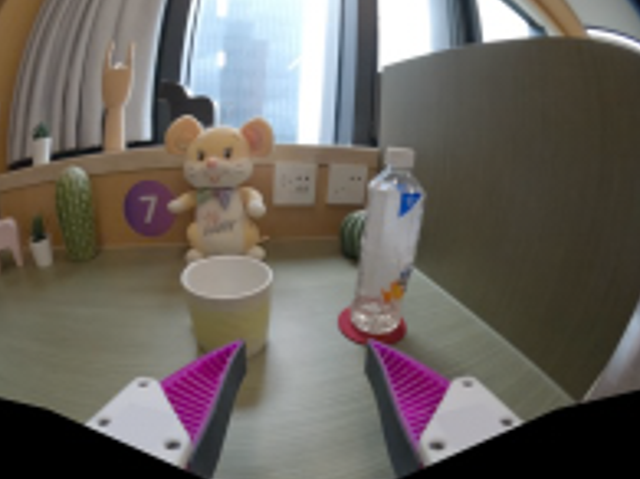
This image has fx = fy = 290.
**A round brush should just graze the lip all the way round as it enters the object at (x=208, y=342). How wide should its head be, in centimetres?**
9 centimeters.

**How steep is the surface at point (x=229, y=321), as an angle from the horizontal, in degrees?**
86°.

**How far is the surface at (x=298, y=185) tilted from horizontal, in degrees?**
89°.

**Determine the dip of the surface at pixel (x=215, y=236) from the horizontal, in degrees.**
74°.

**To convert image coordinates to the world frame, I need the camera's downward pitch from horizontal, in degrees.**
20°.

